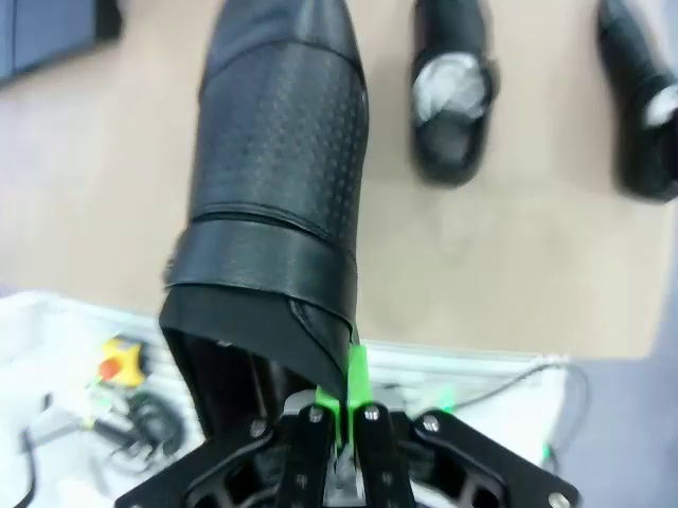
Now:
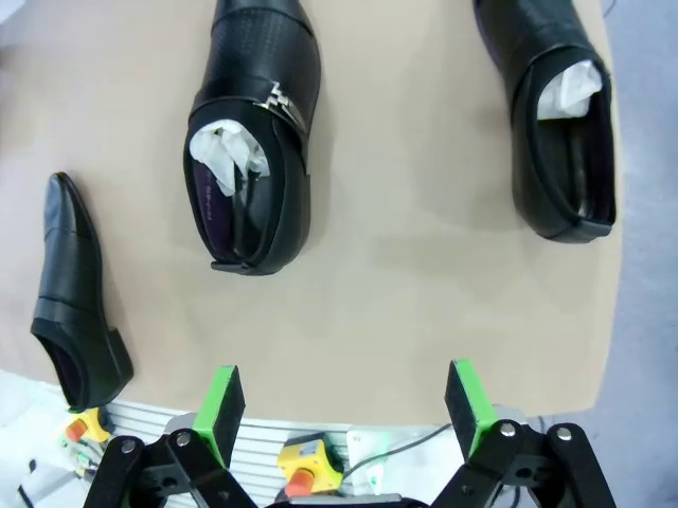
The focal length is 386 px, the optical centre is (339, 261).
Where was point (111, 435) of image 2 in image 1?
[144, 382]
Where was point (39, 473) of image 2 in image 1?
[50, 414]
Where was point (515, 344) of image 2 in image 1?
[600, 288]
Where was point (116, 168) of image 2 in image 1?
hidden
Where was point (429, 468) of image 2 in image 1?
[493, 421]
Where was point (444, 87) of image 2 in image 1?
[575, 87]
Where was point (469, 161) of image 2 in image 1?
[587, 142]
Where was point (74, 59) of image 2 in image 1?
out of view
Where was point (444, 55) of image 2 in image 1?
[577, 66]
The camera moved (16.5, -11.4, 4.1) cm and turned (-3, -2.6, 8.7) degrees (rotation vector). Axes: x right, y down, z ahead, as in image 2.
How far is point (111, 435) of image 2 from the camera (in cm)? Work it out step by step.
Match in image 1: (144, 382)
Lens distortion: too large to triangulate
Estimated depth ≈ 66.2 cm
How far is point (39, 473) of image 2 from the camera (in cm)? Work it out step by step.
Match in image 1: (50, 414)
Lens distortion: too large to triangulate
Estimated depth ≈ 55.4 cm
